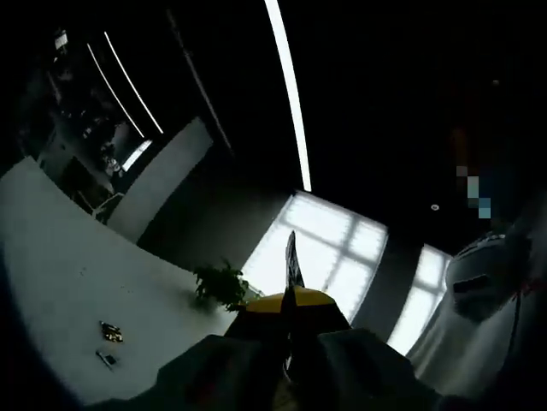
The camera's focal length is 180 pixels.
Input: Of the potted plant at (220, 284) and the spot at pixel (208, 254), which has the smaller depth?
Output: potted plant at (220, 284)
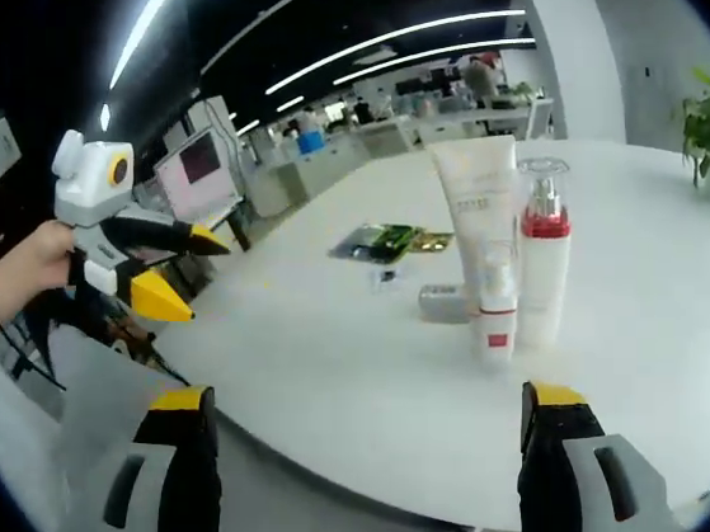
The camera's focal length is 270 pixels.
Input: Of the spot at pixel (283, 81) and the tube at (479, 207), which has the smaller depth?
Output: tube at (479, 207)
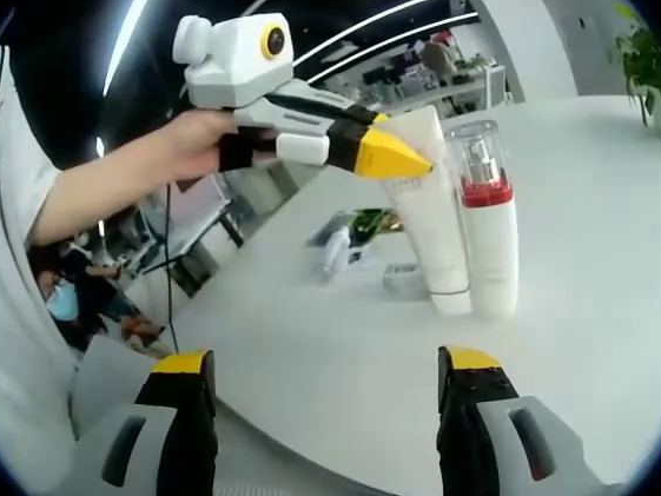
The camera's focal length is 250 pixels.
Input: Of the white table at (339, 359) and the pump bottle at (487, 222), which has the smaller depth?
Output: pump bottle
